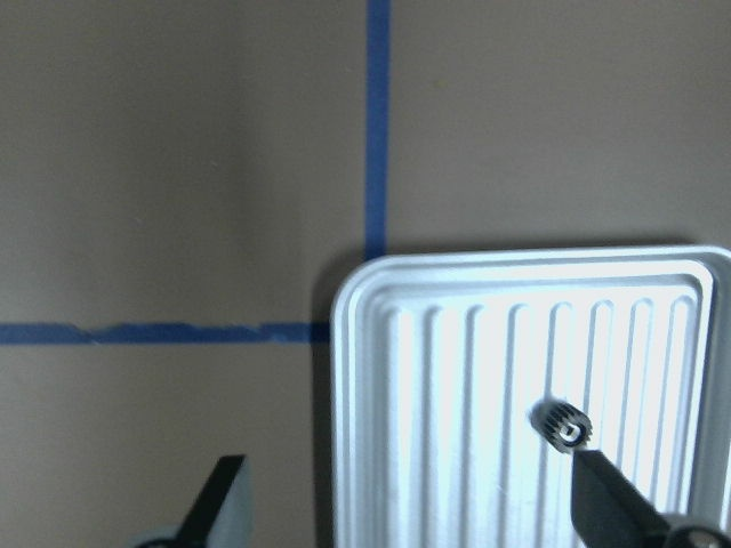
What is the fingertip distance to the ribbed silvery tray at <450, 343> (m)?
0.094 m.
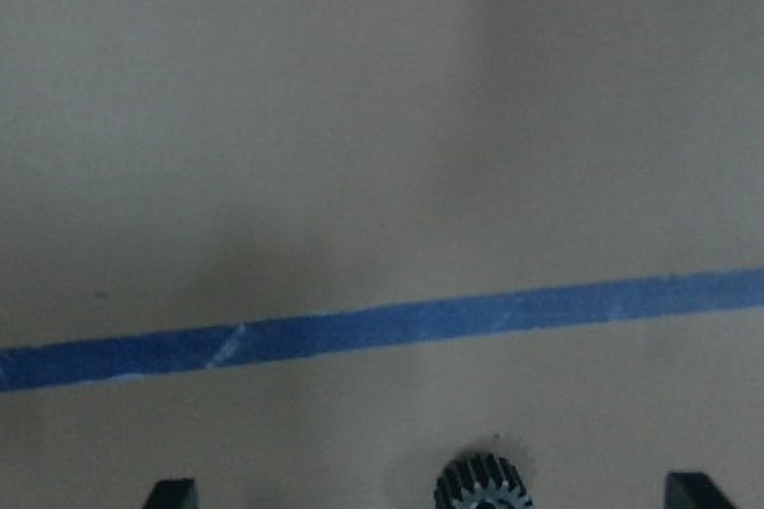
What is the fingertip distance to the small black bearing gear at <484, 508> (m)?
0.027 m.
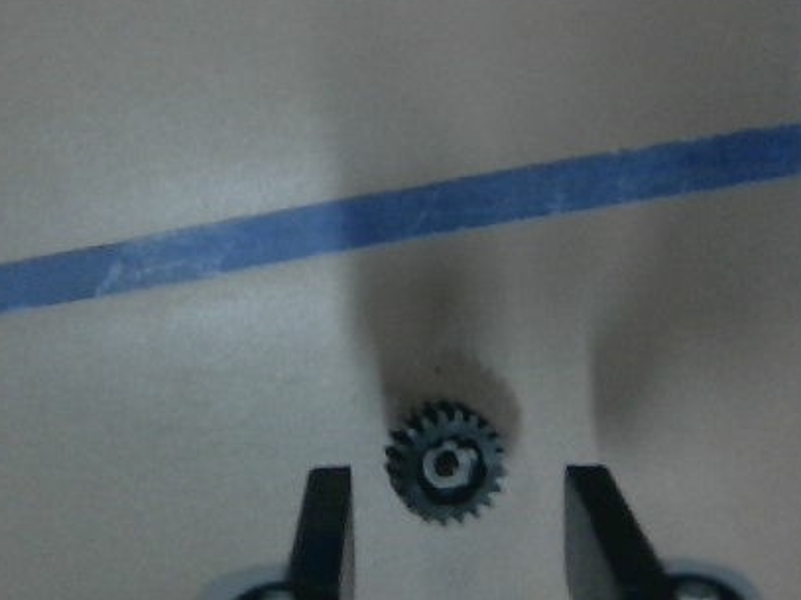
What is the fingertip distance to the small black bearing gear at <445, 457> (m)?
0.019 m.
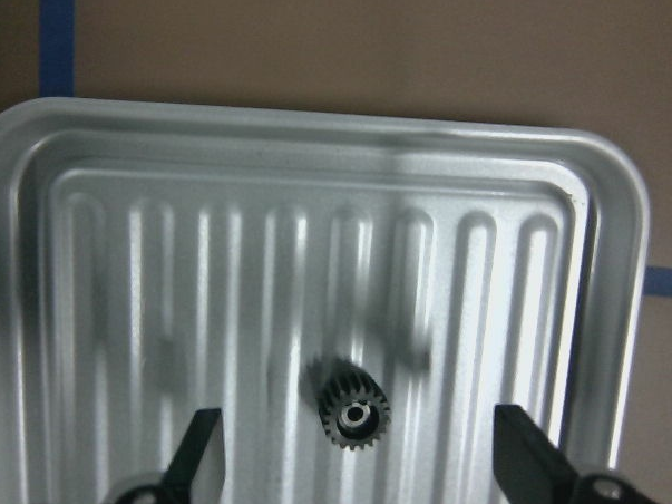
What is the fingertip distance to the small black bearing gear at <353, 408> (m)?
0.005 m.
